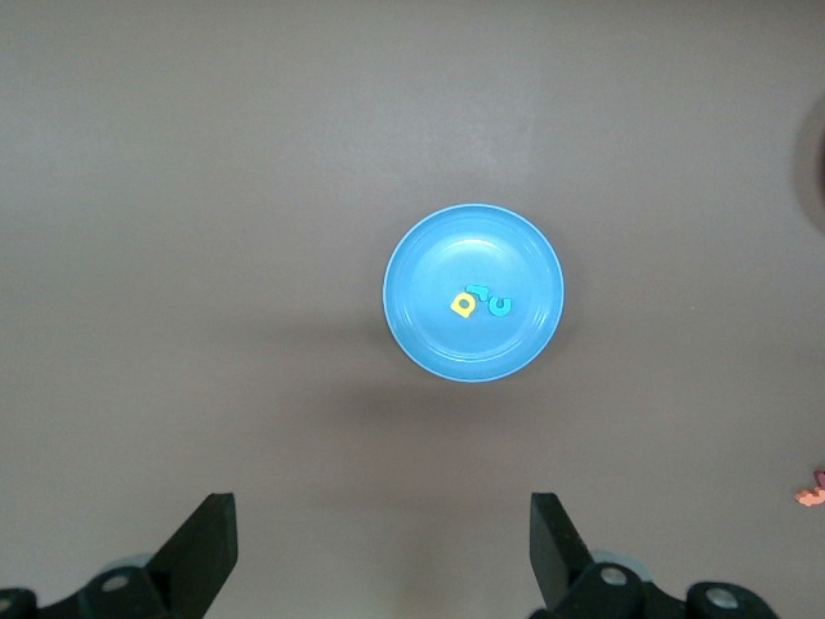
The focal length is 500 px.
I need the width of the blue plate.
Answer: 196 mm wide.
